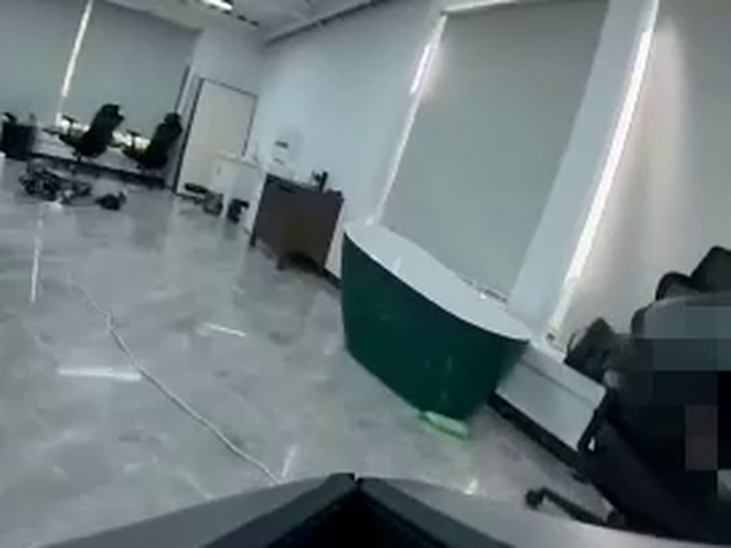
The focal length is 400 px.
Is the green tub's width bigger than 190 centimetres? no
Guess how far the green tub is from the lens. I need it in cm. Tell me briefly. The camera sees the green tub at a depth of 174 centimetres.
